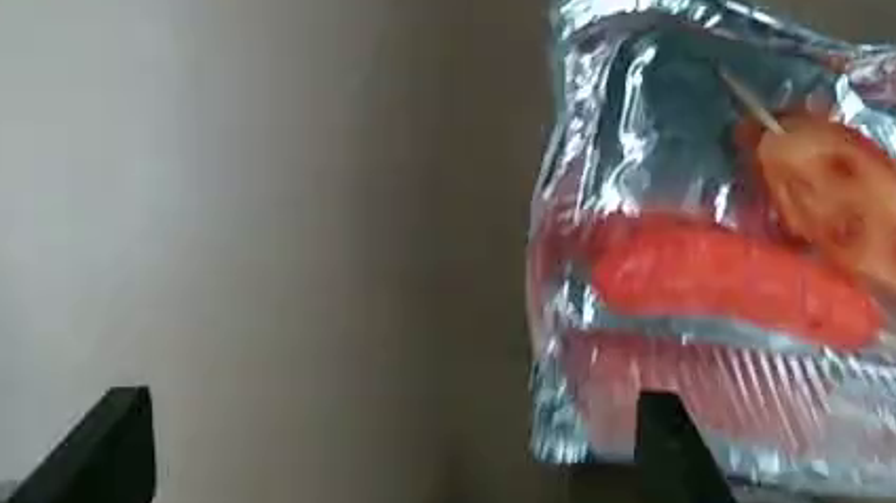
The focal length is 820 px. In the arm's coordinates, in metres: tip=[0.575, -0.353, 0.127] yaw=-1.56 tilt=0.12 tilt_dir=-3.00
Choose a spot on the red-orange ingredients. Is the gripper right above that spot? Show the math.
Red-orange ingredients: pixel (884, 250)
Spot straight below the gripper: (419, 192)
Gap right in the image ~ 0.137 m
Gap up in the image ~ -0.004 m
Image right, in the arm's axes = (cos(yaw), sin(yaw)) = (cos(-1.56), sin(-1.56)) = (0.011, -1.000)
Image up, in the arm's axes = (-sin(yaw), cos(yaw)) = (1.000, 0.011)
Move = gap right * image right + gap up * image up = 0.137 * (0.011, -1.000) + (-0.004) * (1.000, 0.011) = (-0.002, -0.137) m
New position = tip + move = (0.575, -0.353) + (-0.002, -0.137) = (0.573, -0.490) m
Length of the move = sqrt((-0.002)**2 + (-0.137)**2) = 0.137 m
Lined up (within 0.02 m)? 0.137 >= 0.02, so no
